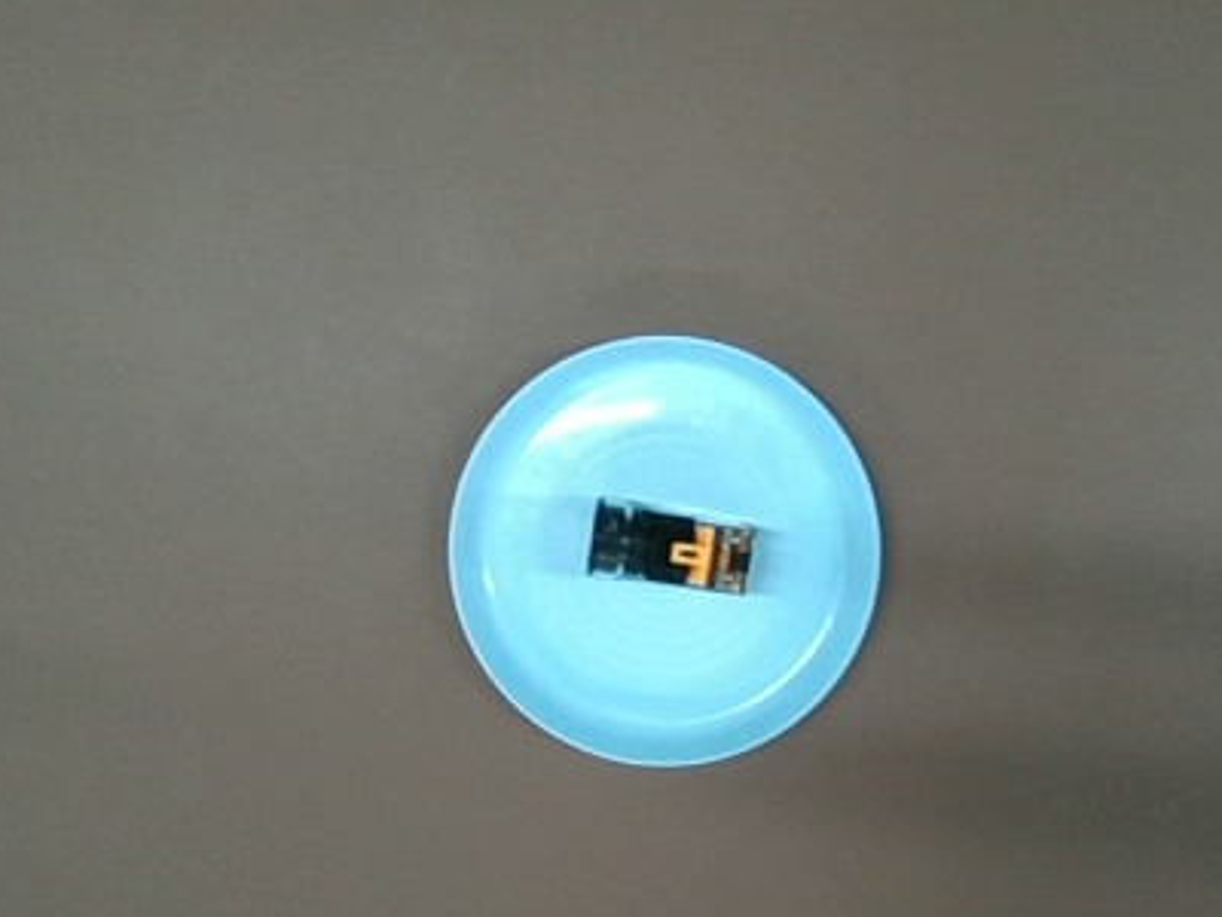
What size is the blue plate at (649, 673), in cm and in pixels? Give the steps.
Actual span ≈ 18.6 cm
Edge pixels: (664, 337), (664, 765)
Span in the image = 765 - 337 = 428 px
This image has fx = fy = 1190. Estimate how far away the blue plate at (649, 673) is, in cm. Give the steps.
Distance from the camera = focal length * actual span / span in the image = 1190 * 18.6 / 428 = 51.7 cm
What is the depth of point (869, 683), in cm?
53.2
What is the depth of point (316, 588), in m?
0.540
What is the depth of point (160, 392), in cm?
53.1
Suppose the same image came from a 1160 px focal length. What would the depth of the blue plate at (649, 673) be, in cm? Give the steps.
Distance from the camera = focal length * actual span / span in the image = 1160 * 18.6 / 428 = 50.4 cm
